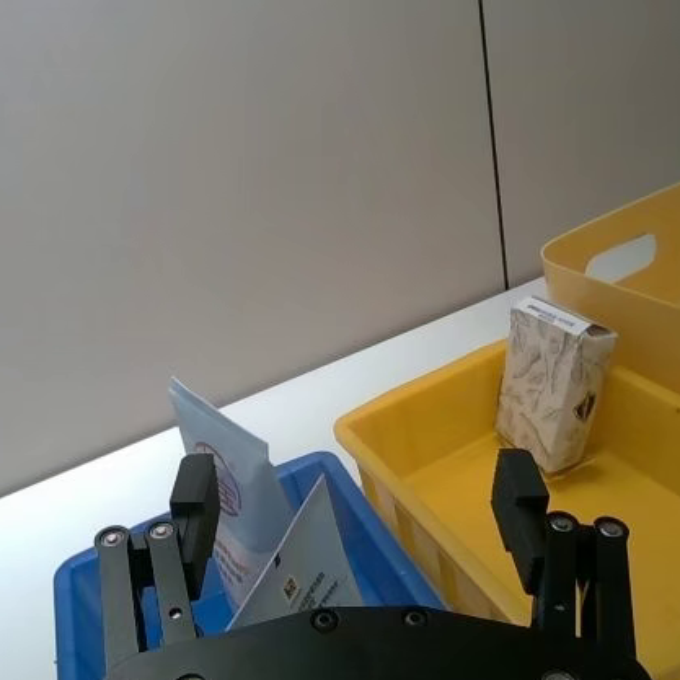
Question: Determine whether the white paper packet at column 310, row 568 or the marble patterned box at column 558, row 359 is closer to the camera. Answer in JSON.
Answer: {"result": "white paper packet"}

